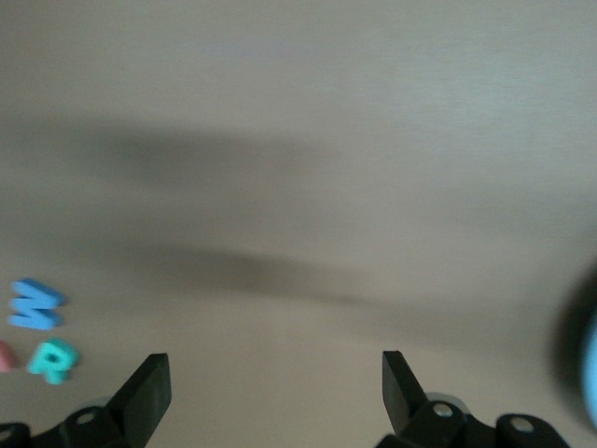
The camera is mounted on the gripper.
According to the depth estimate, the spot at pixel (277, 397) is 11 in from the camera.
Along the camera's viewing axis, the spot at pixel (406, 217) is 10 in out.
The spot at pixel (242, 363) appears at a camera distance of 11 in.
